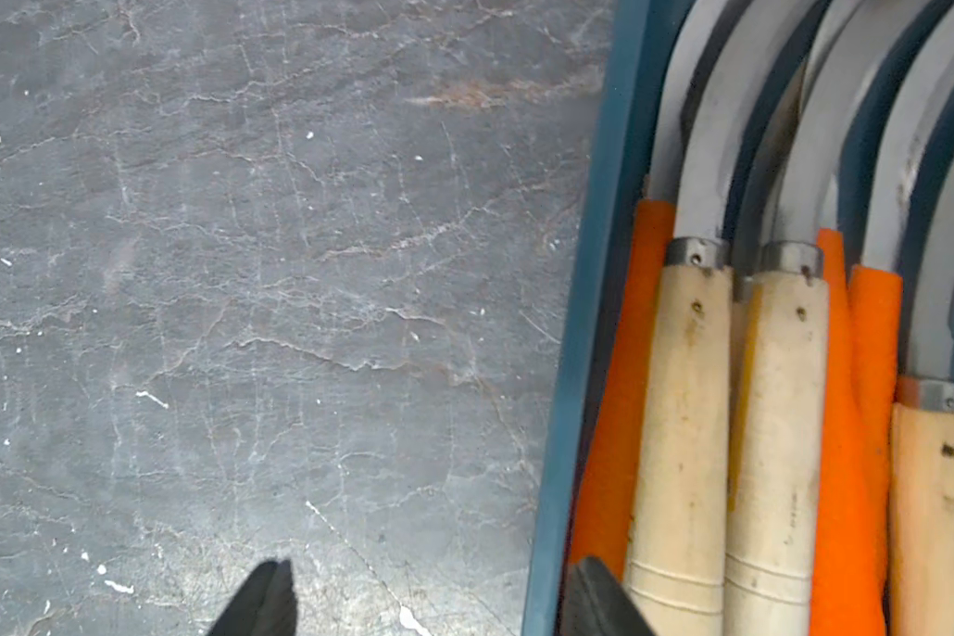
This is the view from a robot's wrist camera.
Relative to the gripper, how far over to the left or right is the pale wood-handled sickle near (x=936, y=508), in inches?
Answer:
right: 5.9 in
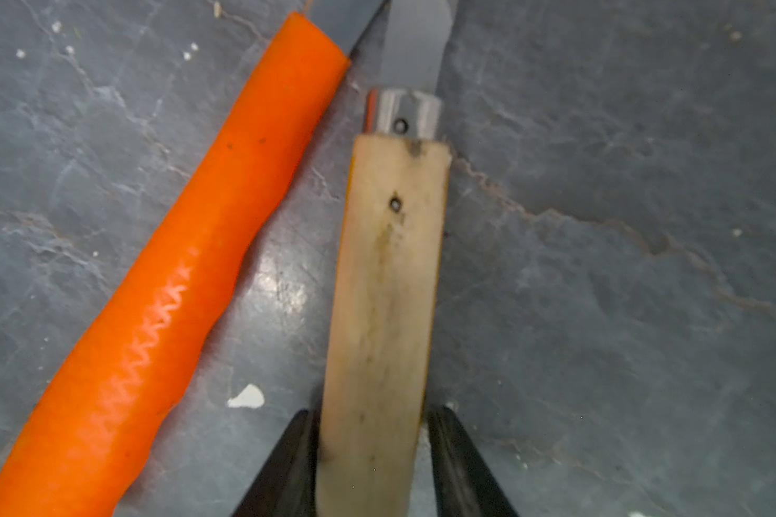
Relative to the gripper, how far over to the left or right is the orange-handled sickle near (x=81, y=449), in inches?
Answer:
left: 2.7 in
